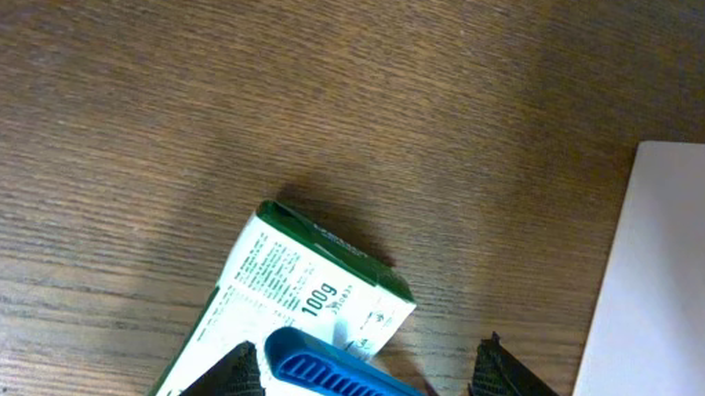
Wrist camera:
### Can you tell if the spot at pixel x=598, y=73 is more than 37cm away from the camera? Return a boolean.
False

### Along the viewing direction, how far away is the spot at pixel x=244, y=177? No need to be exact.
15cm.

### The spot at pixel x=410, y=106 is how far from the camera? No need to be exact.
15cm.

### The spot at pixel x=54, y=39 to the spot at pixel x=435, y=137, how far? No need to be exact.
12cm.

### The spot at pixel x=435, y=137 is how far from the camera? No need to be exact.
15cm.

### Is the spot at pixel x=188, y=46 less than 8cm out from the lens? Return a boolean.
False

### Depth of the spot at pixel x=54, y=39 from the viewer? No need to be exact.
14cm.

